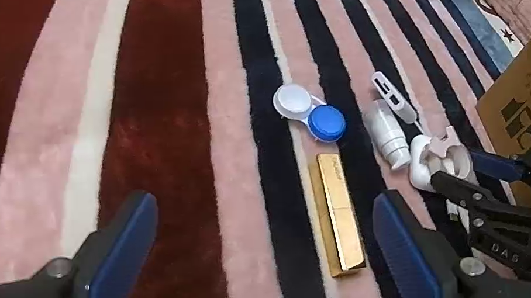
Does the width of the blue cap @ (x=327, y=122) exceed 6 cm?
no

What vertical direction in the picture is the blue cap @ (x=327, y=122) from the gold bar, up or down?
up

